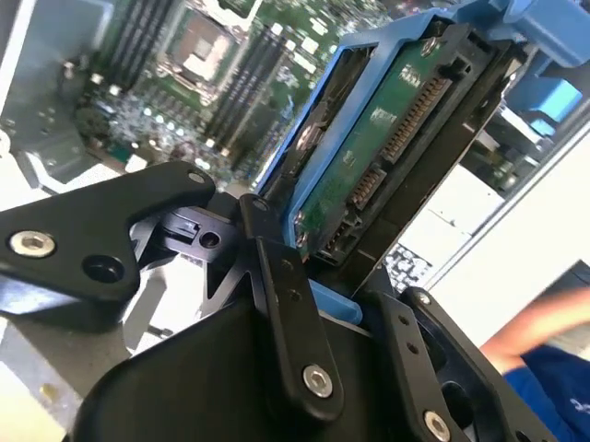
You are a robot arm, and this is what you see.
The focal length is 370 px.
Which of point 306,210 or point 160,313 is the shorter distance from the camera? Format: JSON
Answer:
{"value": "point 306,210"}
Point 496,83 to point 160,313, how far (centimetres)? Format: JSON
Answer:
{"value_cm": 57.4}
is the camera less than 20 cm away from point 496,83
Format: JSON
Answer:
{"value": true}
Of point 357,46 and point 407,109, which has the smaller depth? Format: JSON
Answer:
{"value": "point 407,109"}
Let me check the distance from point 476,398 to point 306,210. (in centimetres) Format: JSON
Answer:
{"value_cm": 7.7}
depth from camera for point 476,398
(in centimetres) Format: JSON
Answer:
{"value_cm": 9.3}
